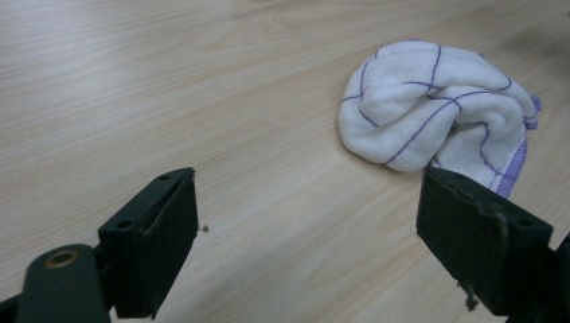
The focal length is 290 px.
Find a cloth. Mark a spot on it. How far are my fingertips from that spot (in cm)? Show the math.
Where the fingertips would meet: at (309, 181), depth ≈ 11.4 cm
Cloth: at (436, 111), depth ≈ 16.2 cm
Forward = object depth - fingertip depth = 16.2 - 11.4 = 4.8 cm
Right of the fingertips ≈ 7.5 cm
Down from the fingertips ≈ -3.6 cm
Distance = √(forward² + right² + down²) = √(4.8² + 7.5² + (-3.6)²) = 9.6 cm
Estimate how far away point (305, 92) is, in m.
0.209
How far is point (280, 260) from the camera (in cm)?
13.6
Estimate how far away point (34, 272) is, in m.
0.057
